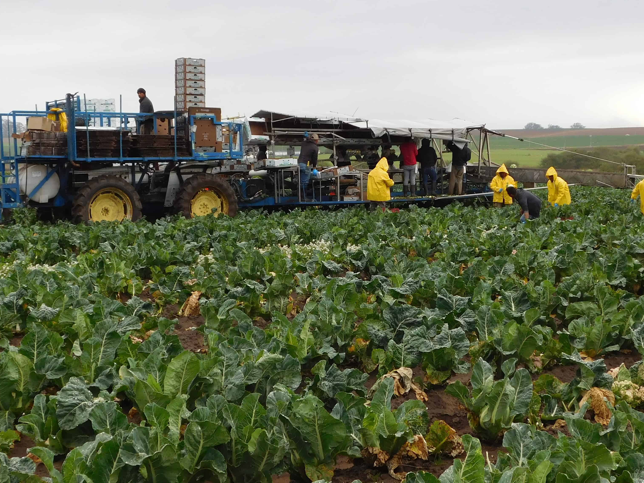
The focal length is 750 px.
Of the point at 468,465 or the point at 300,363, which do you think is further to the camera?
the point at 300,363

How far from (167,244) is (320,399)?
22.5ft

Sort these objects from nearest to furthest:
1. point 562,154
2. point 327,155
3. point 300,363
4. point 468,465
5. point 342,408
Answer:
point 468,465, point 342,408, point 300,363, point 327,155, point 562,154

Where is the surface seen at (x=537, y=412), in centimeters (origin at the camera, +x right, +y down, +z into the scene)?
(137, 109, 470)

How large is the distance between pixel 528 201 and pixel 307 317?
1171 cm

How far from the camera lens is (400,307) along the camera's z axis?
628cm

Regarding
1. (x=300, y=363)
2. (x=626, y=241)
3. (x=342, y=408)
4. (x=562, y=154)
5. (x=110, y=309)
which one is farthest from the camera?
(x=562, y=154)

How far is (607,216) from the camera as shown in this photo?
1606 centimetres

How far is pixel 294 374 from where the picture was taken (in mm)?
4711

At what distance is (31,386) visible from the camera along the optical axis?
4773 millimetres

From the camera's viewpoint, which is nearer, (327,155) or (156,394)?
(156,394)

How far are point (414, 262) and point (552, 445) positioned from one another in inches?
207

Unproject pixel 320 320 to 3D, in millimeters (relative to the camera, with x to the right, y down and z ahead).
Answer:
(-12, 633, 5948)

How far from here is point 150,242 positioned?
10.9m

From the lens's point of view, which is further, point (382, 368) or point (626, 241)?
point (626, 241)

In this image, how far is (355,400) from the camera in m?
4.17

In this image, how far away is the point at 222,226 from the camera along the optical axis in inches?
514

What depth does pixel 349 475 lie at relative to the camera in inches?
164

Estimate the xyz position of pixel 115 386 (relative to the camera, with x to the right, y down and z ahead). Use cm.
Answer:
(-123, 87, 451)

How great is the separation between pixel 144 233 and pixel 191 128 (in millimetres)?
4489

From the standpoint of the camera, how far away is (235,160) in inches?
681

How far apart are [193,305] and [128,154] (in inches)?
333

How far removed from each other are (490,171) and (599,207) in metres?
4.24
